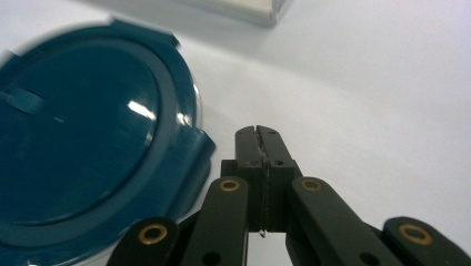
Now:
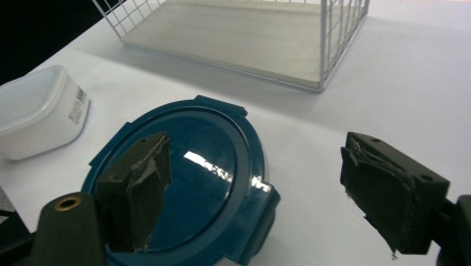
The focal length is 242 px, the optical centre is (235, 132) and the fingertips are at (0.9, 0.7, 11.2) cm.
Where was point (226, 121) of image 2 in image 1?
[149, 52]
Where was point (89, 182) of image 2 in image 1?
out of view
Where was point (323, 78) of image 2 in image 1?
[276, 7]
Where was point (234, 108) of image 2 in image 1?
[162, 36]
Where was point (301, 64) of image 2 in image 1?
out of view
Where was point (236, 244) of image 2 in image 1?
[155, 206]
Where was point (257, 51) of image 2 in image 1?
out of view
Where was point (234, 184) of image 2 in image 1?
[157, 131]
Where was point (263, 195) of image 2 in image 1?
[192, 144]
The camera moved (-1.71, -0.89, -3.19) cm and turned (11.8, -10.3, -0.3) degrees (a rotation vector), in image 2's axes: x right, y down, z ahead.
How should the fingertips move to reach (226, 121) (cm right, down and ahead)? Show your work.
In image 1: (149, 52)
Lens distortion: small
Without the rotation = (149, 52) rotated by (-11.8, 10.3, 0.3) degrees = (199, 107)
Disparity in x = 199 - 226 = -27 px
Pixels from centre = 199 - 235 = -36 px
Depth = (focal length * move right - pixels from centre * move ahead) / disparity = (242 * (-1.71) - (-36) * (-3.19)) / (-27) = (-413.82 - 114.84) / (-27) = -528.66 / (-27) = 19.6 cm
Right of the camera = (x - centre x) * depth / focal length = (226 - 235) * 19.6 / 242 = -0.7 cm
Down from the camera = (y - centre y) * depth / focal length = (121 - 132) * 19.6 / 242 = -0.9 cm
From the fingertips = (right, down, depth) - fingertips = (-0.7, -0.9, 19.6) - (0.9, 0.7, 11.2) = (-1.6, -1.6, 8.4) cm
Is that point where the fingertips would close? no
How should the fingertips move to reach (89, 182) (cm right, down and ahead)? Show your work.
In image 1: out of view, so can't triangulate
Depth by eye: about 19.4 cm
Right of the camera = (x - centre x) * depth / focal length = (89 - 235) * 19.4 / 242 = -11.7 cm
Down from the camera = (y - centre y) * depth / focal length = (182 - 132) * 19.4 / 242 = 4.0 cm
From the fingertips = (right, down, depth) - fingertips = (-11.7, 4.0, 19.4) - (0.9, 0.7, 11.2) = (-12.6, 3.3, 8.2) cm
Is that point where the fingertips would close? no
